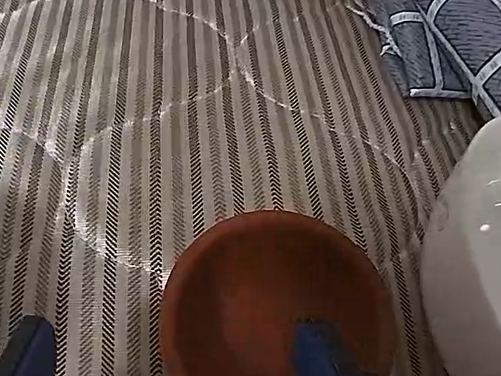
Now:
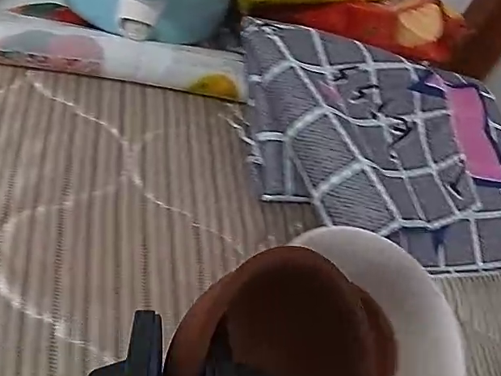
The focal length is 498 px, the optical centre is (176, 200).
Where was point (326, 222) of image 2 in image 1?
[498, 115]
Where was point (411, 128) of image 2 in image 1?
out of view
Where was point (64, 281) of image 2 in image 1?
[166, 213]
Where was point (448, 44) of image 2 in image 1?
out of view
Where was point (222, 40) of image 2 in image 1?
out of view
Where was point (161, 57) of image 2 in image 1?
out of view
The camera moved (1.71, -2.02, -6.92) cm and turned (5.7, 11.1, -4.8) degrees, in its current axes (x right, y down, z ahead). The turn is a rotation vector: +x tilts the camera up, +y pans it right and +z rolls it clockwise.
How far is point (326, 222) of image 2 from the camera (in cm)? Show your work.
In image 1: (498, 115)
Lens distortion: too large to triangulate
Depth by eye ≈ 28.2 cm
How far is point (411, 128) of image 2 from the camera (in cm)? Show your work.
In image 1: out of view, so can't triangulate
Depth by eye ≈ 35.1 cm
